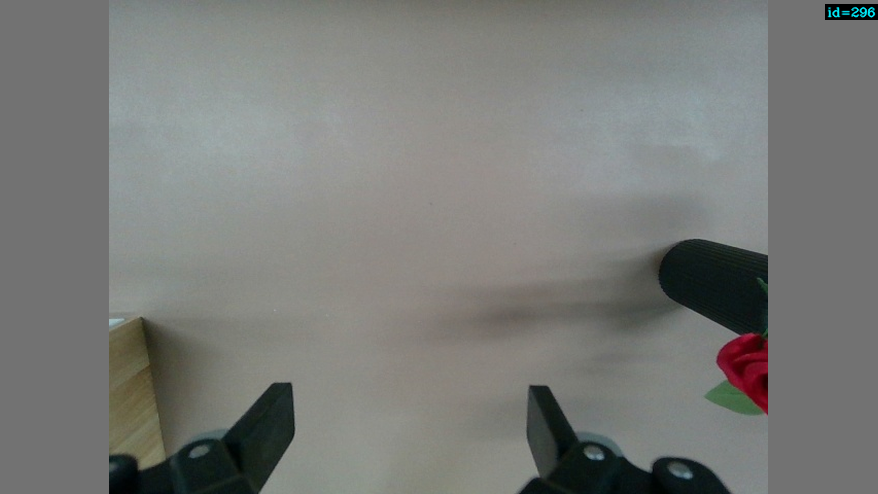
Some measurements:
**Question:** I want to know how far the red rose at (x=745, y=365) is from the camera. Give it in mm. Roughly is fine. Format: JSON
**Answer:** {"value_mm": 261}

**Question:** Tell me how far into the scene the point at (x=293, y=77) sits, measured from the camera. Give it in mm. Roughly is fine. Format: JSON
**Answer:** {"value_mm": 517}

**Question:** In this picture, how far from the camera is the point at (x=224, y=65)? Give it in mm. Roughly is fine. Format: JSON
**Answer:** {"value_mm": 514}

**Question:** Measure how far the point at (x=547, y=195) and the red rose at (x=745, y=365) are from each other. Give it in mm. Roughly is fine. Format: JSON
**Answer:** {"value_mm": 330}

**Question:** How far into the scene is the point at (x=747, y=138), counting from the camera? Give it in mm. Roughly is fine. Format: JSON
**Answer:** {"value_mm": 537}

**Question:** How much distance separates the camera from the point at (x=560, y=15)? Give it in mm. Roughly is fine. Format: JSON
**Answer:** {"value_mm": 507}

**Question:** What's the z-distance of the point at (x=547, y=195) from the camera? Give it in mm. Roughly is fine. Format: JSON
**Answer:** {"value_mm": 549}

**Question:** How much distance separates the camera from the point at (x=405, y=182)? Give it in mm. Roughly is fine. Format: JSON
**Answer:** {"value_mm": 543}

